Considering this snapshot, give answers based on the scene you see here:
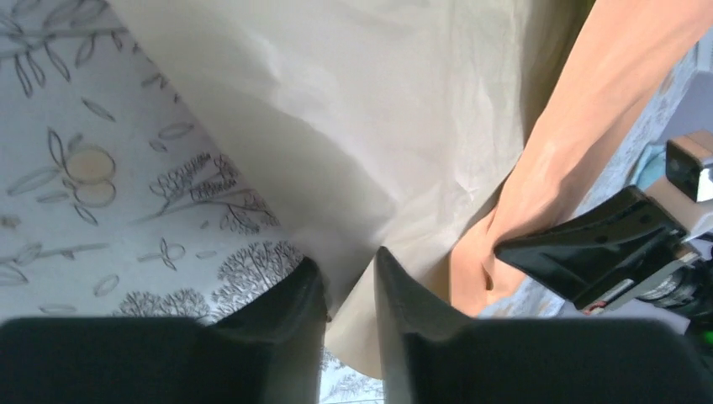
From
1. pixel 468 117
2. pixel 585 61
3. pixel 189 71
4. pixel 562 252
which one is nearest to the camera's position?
pixel 189 71

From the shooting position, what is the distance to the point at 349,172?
152 mm

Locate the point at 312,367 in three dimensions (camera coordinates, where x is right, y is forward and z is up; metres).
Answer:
(-0.012, 0.096, -0.043)

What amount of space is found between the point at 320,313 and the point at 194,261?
0.047 metres

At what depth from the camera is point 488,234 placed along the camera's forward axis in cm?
29.5

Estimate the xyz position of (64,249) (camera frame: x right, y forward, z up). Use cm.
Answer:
(-7.7, 9.3, -1.1)

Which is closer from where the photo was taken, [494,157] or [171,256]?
[171,256]

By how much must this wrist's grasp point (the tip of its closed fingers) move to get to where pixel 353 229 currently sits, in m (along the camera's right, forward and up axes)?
(0.000, 0.014, 0.008)

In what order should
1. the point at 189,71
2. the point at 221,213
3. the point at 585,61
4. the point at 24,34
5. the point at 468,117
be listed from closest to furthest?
1. the point at 24,34
2. the point at 189,71
3. the point at 221,213
4. the point at 468,117
5. the point at 585,61

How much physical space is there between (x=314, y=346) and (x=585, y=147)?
0.959 ft

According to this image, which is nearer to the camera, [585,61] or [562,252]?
[585,61]

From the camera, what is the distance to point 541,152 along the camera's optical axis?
27.2 cm

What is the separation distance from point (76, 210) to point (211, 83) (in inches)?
1.88

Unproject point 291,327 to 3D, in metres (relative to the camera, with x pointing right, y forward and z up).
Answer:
(-0.013, 0.069, -0.023)

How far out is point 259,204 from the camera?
0.130 metres

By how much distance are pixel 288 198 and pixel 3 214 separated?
3.05 inches

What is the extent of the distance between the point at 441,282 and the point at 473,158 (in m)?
0.099

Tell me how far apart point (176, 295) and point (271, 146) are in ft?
0.197

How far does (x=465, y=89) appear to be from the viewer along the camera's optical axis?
0.181m

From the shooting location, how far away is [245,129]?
113 mm

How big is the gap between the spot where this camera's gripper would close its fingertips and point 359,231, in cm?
1.8

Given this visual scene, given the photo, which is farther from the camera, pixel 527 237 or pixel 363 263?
pixel 527 237

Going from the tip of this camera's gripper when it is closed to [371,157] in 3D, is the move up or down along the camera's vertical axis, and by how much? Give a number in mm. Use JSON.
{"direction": "up", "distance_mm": 40}

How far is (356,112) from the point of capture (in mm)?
143

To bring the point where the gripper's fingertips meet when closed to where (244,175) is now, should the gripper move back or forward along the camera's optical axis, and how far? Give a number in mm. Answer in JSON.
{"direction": "back", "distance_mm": 29}

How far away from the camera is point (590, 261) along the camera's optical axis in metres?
0.302

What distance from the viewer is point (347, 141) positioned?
0.145 m
